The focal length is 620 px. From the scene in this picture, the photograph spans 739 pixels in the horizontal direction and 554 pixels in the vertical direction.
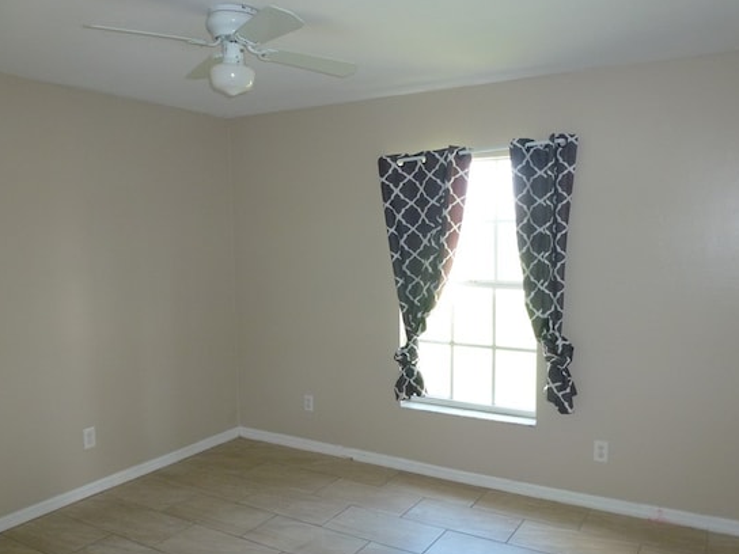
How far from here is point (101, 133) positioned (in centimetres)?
376

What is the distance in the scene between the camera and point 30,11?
243 cm

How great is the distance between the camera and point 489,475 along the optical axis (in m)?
3.69

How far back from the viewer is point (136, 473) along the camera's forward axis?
13.1 ft

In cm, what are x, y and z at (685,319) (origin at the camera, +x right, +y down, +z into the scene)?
(160, 22, 310)

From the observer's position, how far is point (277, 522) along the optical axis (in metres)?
3.33

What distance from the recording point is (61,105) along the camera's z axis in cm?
356

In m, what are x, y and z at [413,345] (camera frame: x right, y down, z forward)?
(0.27, 0.43, 3.85)

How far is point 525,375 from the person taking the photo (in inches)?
145

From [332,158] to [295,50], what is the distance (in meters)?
1.22

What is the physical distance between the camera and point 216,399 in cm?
457

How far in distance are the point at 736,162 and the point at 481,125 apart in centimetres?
133

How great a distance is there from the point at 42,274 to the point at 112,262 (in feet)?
1.43

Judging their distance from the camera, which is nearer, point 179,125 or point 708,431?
point 708,431

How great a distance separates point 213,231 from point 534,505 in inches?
111

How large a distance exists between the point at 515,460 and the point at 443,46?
231 cm

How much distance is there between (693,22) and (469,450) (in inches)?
99.5

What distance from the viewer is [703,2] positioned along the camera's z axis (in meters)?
2.31

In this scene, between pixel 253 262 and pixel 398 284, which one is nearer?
pixel 398 284

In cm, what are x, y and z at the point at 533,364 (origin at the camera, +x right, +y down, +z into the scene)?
(97, 52, 364)

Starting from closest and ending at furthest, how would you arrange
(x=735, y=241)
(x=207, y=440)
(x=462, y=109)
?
(x=735, y=241) < (x=462, y=109) < (x=207, y=440)

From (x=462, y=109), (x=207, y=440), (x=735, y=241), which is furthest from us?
(x=207, y=440)
